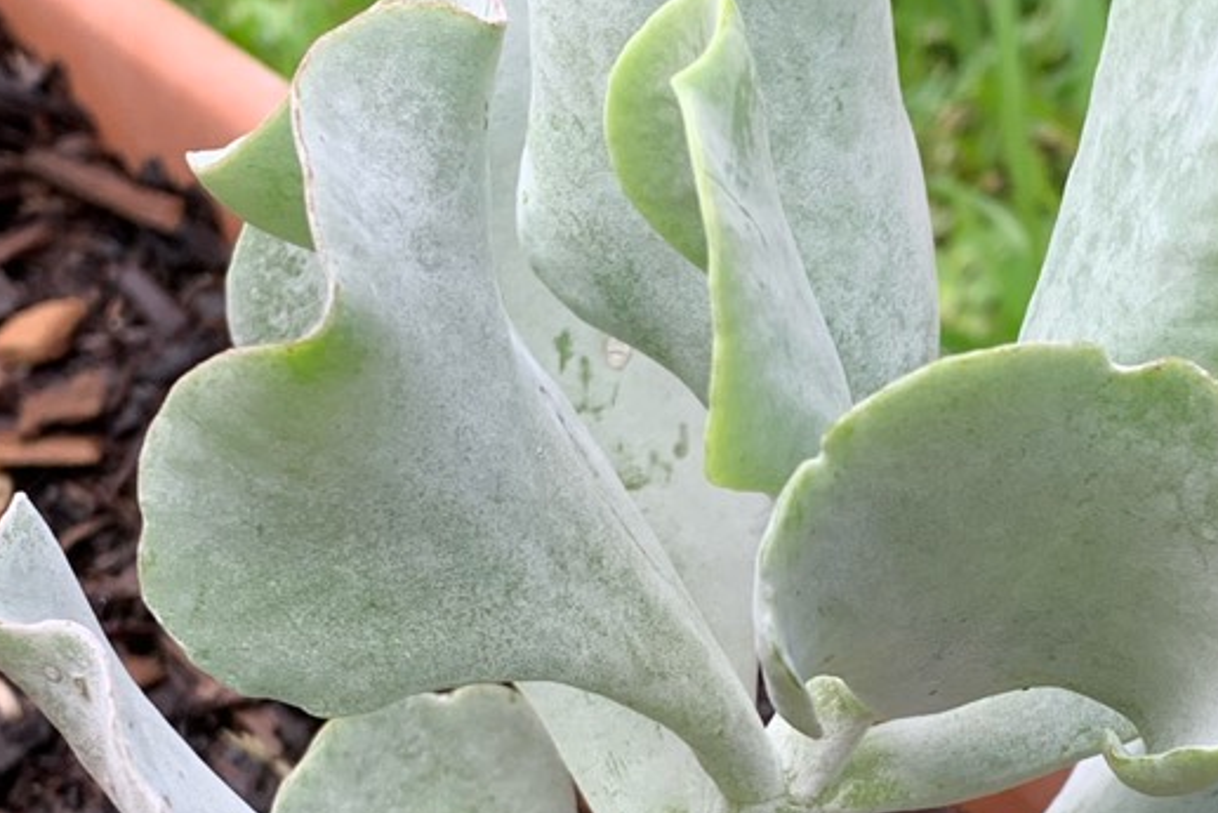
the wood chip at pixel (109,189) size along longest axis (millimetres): 33
